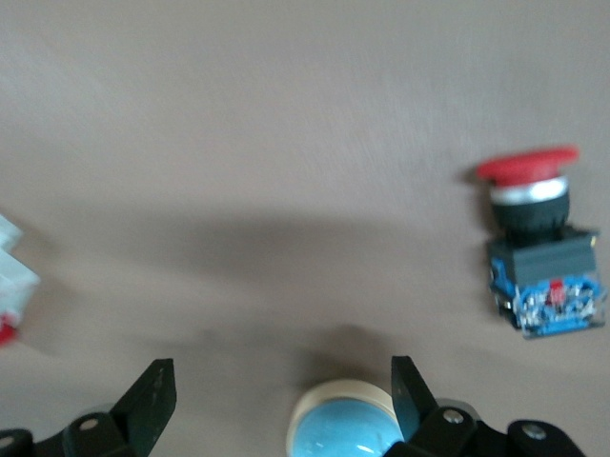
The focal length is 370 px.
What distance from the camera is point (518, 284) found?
152 millimetres

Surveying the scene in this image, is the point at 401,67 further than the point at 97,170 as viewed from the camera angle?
No

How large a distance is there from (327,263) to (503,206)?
85 millimetres

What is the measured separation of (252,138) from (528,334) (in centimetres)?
15.5

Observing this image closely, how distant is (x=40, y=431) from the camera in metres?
0.220

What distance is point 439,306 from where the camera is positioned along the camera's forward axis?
186mm

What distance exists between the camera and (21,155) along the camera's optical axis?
198 millimetres

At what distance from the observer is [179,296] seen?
0.200 metres

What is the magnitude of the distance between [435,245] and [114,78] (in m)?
0.183

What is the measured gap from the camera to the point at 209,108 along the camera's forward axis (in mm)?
185

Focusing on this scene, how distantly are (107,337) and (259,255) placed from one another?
0.102 metres

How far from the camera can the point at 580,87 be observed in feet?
0.549

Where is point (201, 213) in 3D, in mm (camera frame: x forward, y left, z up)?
(193, 55, 8)

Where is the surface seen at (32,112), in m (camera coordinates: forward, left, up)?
(0.195, 0.146, 0.063)

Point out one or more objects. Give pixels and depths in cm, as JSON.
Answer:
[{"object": "light blue bell", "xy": [347, 427], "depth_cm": 17.3}]

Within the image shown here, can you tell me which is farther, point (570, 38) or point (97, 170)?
point (97, 170)

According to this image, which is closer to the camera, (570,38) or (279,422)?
(570,38)

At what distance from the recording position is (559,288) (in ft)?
0.496
